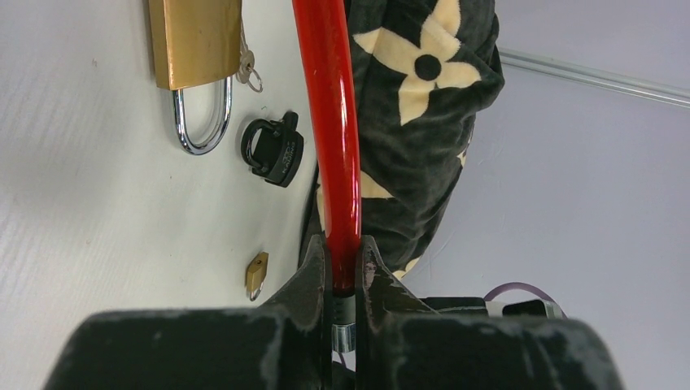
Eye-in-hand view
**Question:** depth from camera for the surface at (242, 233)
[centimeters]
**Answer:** 34.7

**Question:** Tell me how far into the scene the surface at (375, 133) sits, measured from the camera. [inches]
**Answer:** 18.2

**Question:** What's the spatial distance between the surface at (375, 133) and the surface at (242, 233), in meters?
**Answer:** 0.216

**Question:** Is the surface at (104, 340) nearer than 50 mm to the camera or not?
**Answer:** yep

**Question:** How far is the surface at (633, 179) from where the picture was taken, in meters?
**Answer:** 0.816

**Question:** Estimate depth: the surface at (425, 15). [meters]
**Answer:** 0.364

